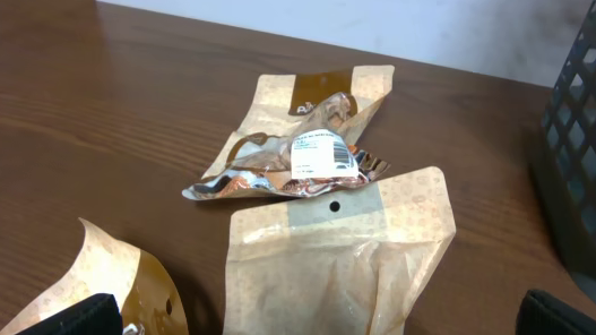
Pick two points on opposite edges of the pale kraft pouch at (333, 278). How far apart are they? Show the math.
Physical span ≈ 12.4 cm
Opposite edges: (226, 278), (429, 278)
Span in pixels = 429 − 226 = 203 px
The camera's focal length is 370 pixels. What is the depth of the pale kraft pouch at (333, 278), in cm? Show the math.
Depth = focal length × physical span / span in pixels = 370 × 12.4 / 203 = 22.6 cm
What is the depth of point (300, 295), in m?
0.206
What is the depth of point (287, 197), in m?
0.289
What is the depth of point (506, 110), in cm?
45.5
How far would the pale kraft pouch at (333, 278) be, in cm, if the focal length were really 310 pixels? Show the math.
Depth = focal length × physical span / span in pixels = 310 × 12.4 / 203 = 18.9 cm
